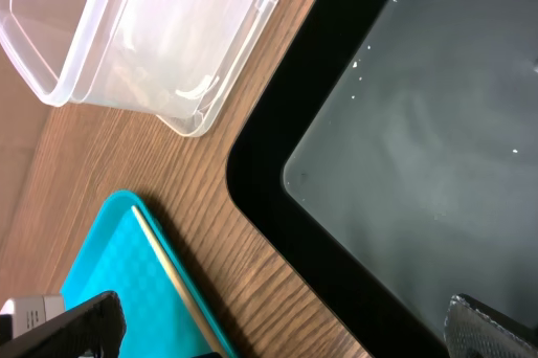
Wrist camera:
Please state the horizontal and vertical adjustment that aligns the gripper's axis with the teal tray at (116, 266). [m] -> 0.161m left / 0.133m down
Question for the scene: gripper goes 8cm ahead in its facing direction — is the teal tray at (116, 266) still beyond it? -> Yes
